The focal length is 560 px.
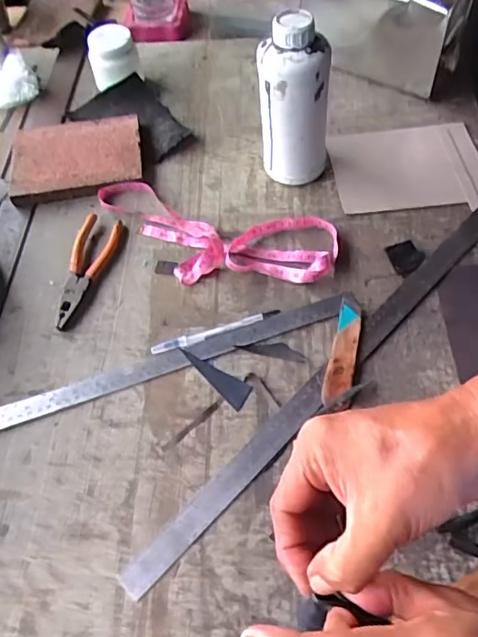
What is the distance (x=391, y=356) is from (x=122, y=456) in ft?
0.995

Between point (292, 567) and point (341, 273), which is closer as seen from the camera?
point (292, 567)

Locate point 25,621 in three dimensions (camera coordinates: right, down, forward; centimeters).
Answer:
(-18.2, 25.8, 50.4)

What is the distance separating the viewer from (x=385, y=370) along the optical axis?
604 millimetres

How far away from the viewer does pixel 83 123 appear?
840mm

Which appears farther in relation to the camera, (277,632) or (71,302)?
(71,302)

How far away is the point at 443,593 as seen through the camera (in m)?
0.268

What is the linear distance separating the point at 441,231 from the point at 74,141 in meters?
0.545

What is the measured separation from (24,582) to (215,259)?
38.7 cm

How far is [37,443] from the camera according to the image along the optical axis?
0.593 m

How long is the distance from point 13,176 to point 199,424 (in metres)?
0.463

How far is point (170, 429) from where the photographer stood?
588 mm

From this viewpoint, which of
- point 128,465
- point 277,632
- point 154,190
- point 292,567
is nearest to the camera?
point 277,632

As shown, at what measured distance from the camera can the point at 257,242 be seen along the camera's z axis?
2.360 ft

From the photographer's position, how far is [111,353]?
0.644 m

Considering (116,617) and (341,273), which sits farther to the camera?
(341,273)

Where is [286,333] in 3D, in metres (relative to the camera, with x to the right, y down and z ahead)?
(0.055, 0.016, 0.635)

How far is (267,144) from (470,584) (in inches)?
21.64

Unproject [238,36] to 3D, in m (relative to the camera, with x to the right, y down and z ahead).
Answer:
(-0.001, -0.522, 0.995)

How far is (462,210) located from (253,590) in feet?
1.707

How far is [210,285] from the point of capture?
0.690 meters

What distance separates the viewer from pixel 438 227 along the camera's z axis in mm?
711

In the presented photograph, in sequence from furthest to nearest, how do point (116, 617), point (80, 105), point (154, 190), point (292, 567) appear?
point (80, 105) > point (154, 190) > point (116, 617) > point (292, 567)
